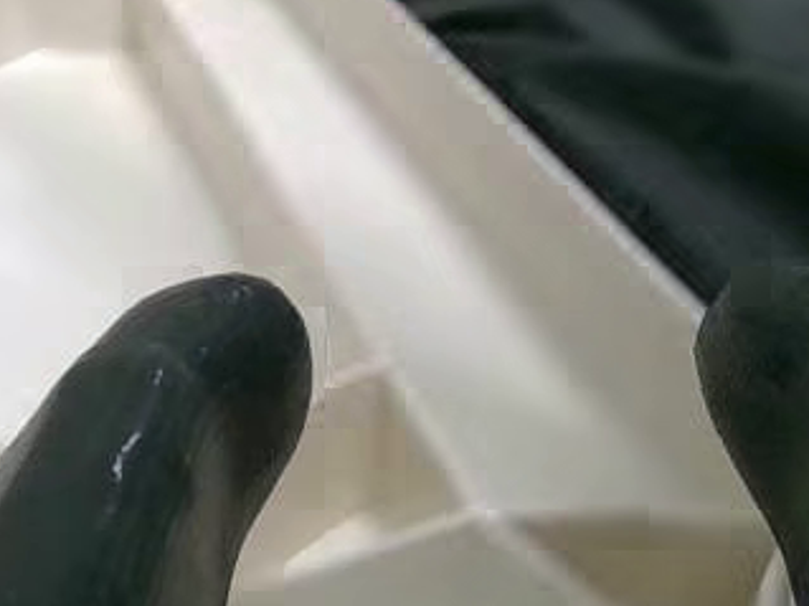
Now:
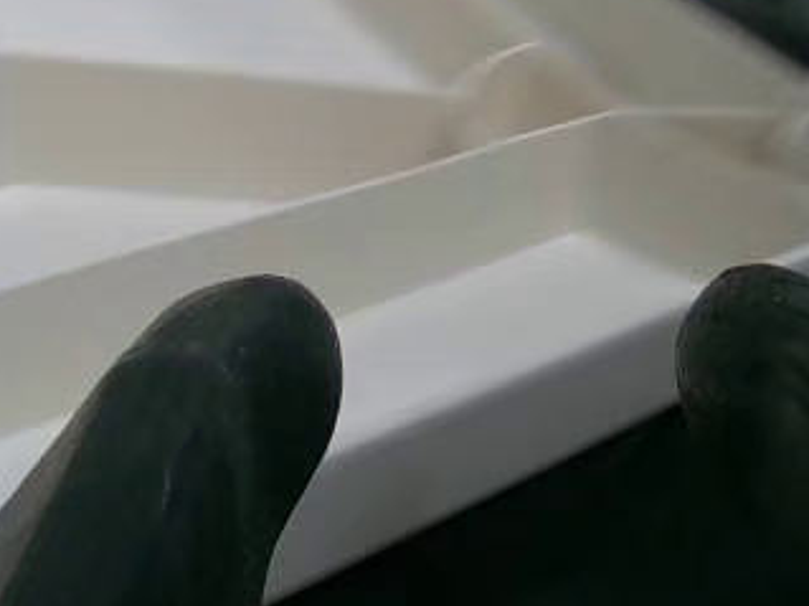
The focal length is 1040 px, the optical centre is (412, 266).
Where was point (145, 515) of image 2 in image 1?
on the gripper
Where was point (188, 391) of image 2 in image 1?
on the gripper
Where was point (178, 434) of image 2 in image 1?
on the gripper
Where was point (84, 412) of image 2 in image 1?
on the gripper
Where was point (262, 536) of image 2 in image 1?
on the gripper
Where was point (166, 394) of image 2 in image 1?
on the gripper
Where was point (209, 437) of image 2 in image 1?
on the gripper
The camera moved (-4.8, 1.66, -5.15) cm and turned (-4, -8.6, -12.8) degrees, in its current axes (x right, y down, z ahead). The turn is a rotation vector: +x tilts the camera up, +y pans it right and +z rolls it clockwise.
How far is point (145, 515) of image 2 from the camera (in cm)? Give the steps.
Same point in image 1: it moves with the camera, so can't triangulate
Estimated depth ≈ 6.2 cm
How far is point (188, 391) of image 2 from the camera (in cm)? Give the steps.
Same point in image 1: it moves with the camera, so can't triangulate
Estimated depth ≈ 7.2 cm
